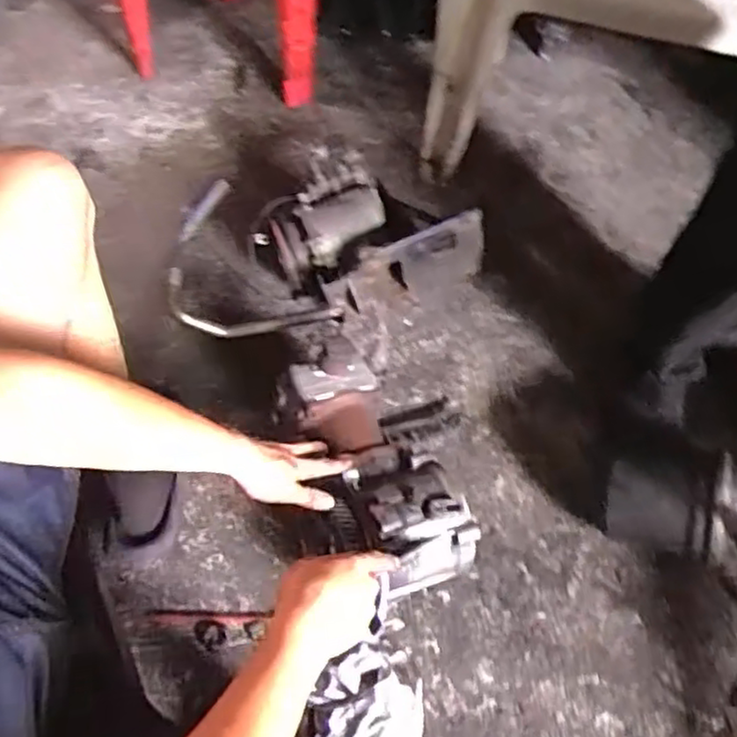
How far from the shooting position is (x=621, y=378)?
3.471 feet

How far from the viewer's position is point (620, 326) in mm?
1151

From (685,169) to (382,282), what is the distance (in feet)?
3.066

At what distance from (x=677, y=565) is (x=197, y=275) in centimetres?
89.3

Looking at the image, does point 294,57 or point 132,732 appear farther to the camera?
point 294,57

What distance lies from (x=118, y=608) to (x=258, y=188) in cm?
88.6

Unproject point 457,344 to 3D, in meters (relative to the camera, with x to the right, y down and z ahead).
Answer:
(0.154, -0.042, 1.204)

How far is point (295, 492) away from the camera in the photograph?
0.720 metres

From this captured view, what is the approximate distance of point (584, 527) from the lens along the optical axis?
1.011 metres

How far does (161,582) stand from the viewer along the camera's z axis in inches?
36.00

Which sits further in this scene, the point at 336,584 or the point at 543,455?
the point at 543,455

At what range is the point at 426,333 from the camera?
121.1 centimetres

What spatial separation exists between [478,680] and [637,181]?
1240mm

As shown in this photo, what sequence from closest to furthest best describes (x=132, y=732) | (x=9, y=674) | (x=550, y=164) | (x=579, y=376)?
(x=9, y=674)
(x=132, y=732)
(x=579, y=376)
(x=550, y=164)

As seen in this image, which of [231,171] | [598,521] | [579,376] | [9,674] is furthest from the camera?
[231,171]

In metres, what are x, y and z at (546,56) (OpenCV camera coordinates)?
(0.473, -0.828, 1.850)

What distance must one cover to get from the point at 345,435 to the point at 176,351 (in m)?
0.367

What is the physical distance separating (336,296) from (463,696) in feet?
1.985

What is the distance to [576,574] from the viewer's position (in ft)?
3.170

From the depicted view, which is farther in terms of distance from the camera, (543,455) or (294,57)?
(294,57)

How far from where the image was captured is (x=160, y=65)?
5.535ft

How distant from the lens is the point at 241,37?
5.768 ft

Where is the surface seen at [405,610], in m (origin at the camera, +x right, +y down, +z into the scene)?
(0.049, 0.320, 0.919)
